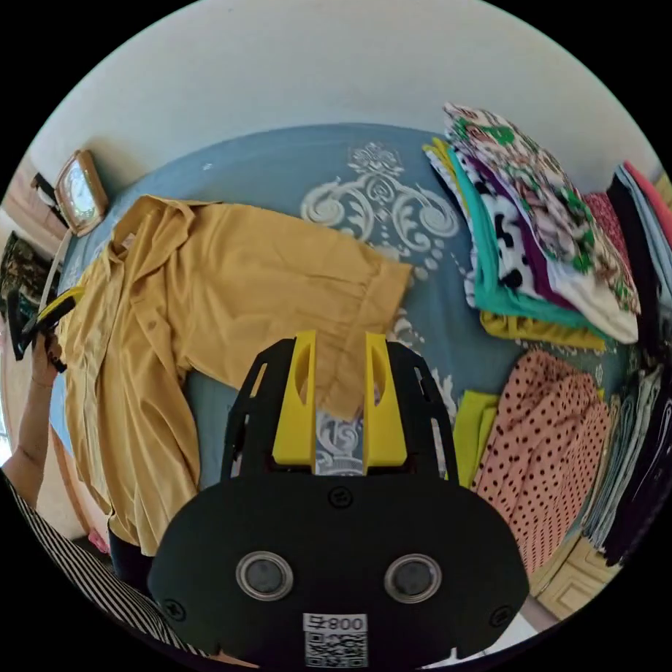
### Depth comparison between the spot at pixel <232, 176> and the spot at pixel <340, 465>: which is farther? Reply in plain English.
The spot at pixel <232, 176> is the more distant one.

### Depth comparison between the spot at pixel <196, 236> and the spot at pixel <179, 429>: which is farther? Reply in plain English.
The spot at pixel <196, 236> is the more distant one.

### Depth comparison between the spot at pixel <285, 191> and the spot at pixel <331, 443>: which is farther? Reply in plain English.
The spot at pixel <285, 191> is the more distant one.

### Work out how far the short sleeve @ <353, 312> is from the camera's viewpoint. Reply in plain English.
I'd estimate 23.7 cm.

